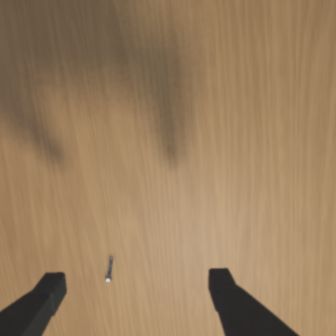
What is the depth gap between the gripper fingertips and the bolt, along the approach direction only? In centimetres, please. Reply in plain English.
Still 9.2 cm.
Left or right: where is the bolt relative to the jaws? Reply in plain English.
I'd say left.
